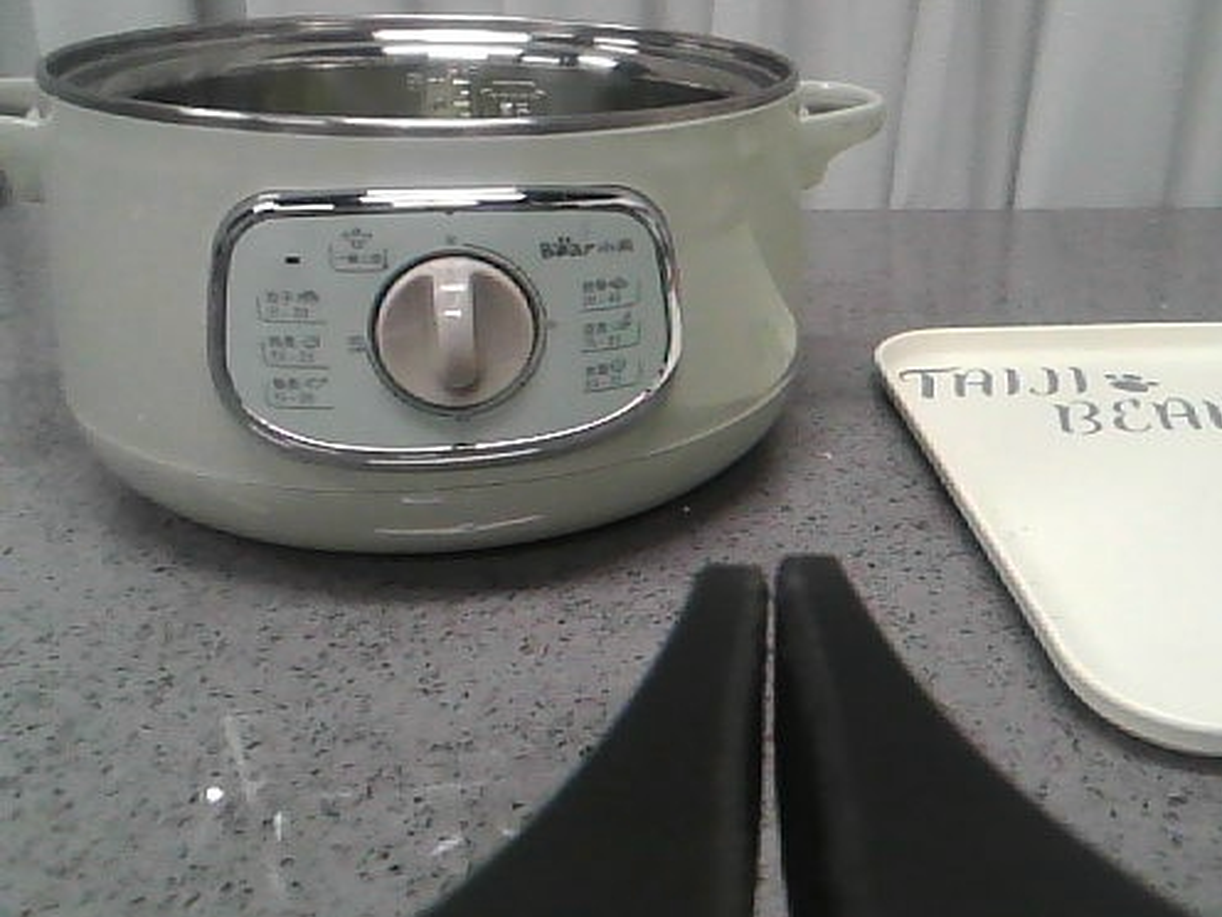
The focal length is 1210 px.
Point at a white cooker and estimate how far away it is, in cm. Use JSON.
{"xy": [407, 282], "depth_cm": 30.4}
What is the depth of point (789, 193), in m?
0.396
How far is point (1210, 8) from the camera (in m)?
0.799
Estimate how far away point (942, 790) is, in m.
0.077
